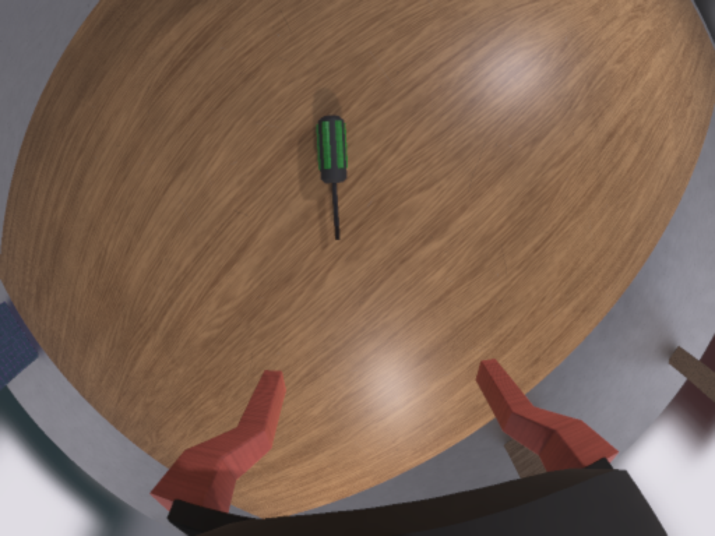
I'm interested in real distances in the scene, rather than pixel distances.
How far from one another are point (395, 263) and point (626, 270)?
31.1 cm

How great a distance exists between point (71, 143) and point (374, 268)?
13.91 inches

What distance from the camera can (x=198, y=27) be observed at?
146 millimetres

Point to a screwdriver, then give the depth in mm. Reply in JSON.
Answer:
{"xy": [333, 158], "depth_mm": 175}

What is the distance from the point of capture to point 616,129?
183 millimetres

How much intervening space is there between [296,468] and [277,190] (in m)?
0.35

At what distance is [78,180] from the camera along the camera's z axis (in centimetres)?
17.6

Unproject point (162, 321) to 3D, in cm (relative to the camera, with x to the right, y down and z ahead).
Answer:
(-19.5, 5.4, 22.8)

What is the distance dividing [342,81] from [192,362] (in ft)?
0.97

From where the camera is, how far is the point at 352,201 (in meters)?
0.20

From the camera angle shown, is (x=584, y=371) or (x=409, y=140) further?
(x=584, y=371)

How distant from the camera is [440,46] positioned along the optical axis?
16.5cm

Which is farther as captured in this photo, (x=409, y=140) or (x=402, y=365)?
(x=402, y=365)

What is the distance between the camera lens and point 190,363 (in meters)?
0.24

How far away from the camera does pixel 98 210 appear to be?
0.619ft

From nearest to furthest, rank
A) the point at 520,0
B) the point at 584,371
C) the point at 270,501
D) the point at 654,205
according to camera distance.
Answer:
the point at 520,0 < the point at 654,205 < the point at 270,501 < the point at 584,371

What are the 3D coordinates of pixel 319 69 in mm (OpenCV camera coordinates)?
(-29, -149, 170)

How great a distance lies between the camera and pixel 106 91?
0.499ft
